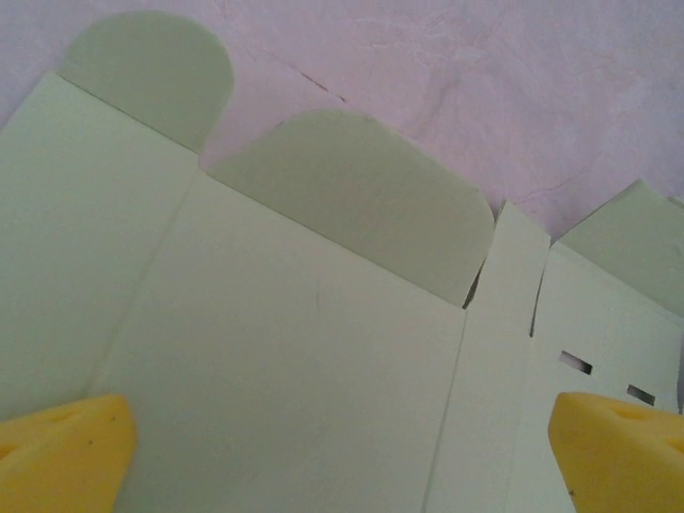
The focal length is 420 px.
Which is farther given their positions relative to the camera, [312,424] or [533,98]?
[533,98]

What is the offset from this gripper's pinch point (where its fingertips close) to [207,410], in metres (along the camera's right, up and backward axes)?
(-0.033, -0.004, -0.013)

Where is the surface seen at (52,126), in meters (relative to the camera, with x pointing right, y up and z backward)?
(-0.067, 0.031, -0.099)

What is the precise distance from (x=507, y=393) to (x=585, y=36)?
7.97 inches

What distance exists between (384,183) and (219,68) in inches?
2.45

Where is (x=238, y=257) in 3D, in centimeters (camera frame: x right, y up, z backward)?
(-2.7, 0.0, -11.6)

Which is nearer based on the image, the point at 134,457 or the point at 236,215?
the point at 134,457

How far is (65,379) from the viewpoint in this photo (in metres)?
0.09

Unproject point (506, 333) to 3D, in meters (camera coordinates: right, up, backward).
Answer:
(0.066, -0.029, -0.161)

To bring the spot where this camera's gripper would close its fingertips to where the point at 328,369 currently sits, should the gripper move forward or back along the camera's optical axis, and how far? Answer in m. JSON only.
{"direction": "forward", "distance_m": 0.032}

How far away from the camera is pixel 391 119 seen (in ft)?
0.50

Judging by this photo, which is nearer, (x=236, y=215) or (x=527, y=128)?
(x=236, y=215)

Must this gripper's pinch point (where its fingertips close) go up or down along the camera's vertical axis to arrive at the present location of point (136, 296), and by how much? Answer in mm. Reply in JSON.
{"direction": "up", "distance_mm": 26}

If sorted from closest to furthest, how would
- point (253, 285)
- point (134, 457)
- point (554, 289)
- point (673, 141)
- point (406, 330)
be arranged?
point (134, 457)
point (253, 285)
point (406, 330)
point (554, 289)
point (673, 141)

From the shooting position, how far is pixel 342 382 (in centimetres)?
12.6

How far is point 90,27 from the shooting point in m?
0.11

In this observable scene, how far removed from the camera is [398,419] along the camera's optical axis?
0.438 feet

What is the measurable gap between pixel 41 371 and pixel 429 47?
0.17 m

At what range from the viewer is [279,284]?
12.1 cm

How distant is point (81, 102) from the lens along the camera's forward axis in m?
0.10

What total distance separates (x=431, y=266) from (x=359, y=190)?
0.04 metres

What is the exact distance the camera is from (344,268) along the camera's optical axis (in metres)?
0.13

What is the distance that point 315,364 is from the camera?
123mm

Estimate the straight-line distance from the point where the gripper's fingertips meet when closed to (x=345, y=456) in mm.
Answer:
38

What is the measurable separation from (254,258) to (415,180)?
0.214 ft

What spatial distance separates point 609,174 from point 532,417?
139 millimetres

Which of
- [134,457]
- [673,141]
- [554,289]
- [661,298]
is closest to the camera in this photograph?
[134,457]
